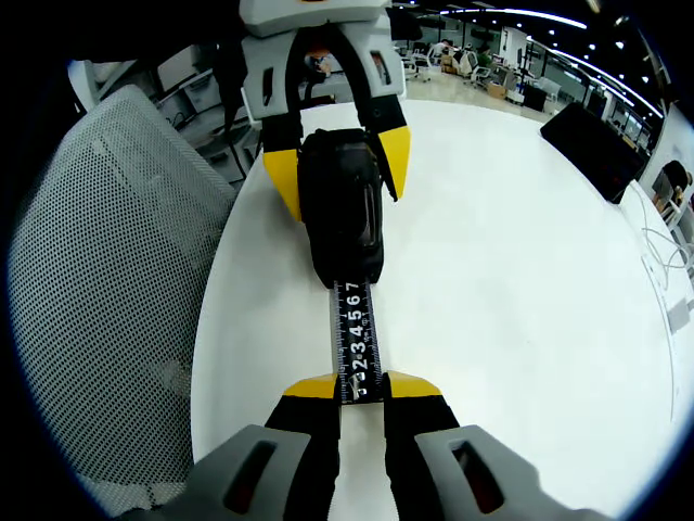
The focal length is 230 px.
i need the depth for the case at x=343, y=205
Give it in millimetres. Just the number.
119
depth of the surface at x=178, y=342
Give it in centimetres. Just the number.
14.8
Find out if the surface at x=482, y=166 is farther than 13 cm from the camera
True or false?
True
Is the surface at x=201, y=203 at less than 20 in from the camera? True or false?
True
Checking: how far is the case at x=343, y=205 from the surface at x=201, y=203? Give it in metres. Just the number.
0.180
